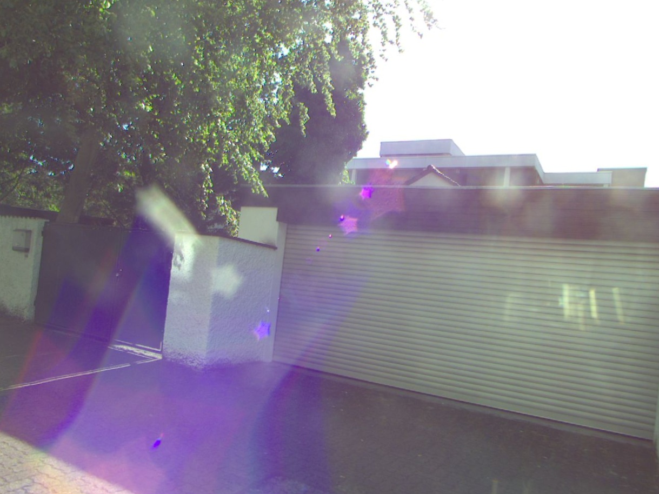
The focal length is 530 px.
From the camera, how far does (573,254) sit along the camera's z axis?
695 cm

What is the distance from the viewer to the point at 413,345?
767 cm

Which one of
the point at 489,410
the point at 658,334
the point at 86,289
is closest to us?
the point at 658,334

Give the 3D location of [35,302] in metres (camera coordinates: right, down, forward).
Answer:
(-5.26, 0.96, 9.11)

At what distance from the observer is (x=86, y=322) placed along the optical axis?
27.6 feet

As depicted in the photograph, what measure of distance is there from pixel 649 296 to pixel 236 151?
540 centimetres

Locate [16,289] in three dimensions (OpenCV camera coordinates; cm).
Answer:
(-566, 74, 920)

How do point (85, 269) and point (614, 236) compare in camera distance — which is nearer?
point (614, 236)

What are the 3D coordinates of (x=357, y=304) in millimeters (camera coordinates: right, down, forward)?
(416, 840, 8133)

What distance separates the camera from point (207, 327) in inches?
282

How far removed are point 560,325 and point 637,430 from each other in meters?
1.40

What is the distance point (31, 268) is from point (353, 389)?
607 cm

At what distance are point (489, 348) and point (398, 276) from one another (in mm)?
1583

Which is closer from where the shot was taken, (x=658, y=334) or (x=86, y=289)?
(x=658, y=334)

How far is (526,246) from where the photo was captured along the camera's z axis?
7.21 metres

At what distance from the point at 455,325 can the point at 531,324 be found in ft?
3.15

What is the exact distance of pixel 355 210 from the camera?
7.96 metres

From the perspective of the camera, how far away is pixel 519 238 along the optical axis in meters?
7.24

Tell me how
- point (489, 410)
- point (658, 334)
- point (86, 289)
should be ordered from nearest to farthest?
point (658, 334) → point (489, 410) → point (86, 289)

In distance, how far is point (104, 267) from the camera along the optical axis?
833 cm

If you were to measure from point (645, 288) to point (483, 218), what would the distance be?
1984 millimetres

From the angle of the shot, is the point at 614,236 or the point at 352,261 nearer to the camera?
the point at 614,236

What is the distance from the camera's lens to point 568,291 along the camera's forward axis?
22.7ft
